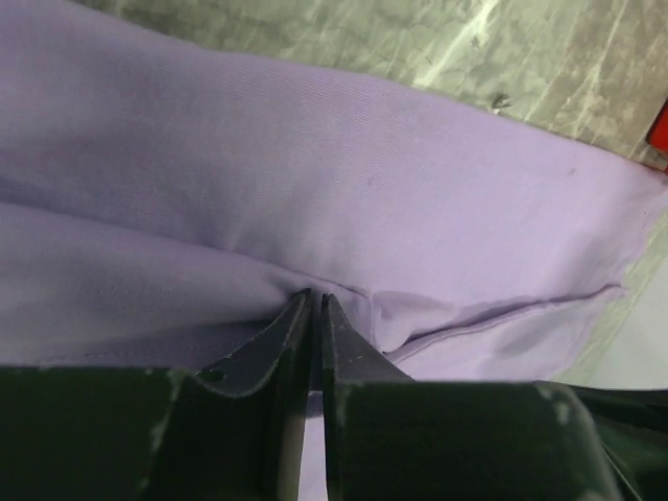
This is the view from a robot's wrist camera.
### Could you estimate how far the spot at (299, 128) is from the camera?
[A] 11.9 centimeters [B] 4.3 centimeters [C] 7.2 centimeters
A

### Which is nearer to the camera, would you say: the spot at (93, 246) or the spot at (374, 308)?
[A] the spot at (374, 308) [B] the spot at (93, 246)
B

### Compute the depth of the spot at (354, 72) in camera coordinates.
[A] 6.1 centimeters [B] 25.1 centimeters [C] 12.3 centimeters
C

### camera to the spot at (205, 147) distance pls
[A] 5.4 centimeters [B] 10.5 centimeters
B

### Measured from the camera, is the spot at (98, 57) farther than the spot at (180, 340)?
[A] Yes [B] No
B

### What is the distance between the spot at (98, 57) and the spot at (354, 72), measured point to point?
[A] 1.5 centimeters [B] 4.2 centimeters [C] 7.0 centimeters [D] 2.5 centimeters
C

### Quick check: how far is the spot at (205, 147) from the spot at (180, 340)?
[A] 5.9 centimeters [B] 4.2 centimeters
A

